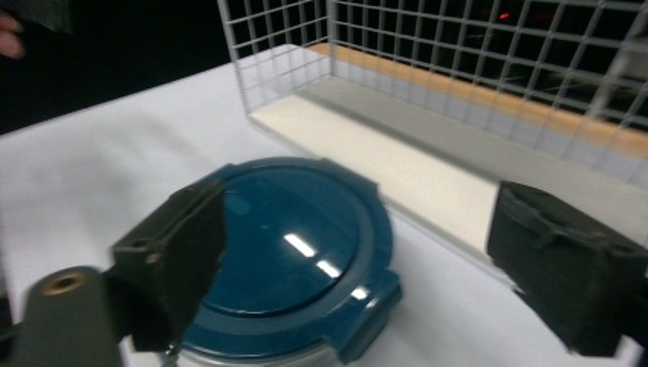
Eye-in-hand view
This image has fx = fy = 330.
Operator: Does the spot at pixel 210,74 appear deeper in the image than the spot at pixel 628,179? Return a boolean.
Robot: true
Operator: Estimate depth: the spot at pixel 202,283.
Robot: 7.9 centimetres
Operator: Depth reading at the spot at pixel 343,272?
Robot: 17.1 centimetres
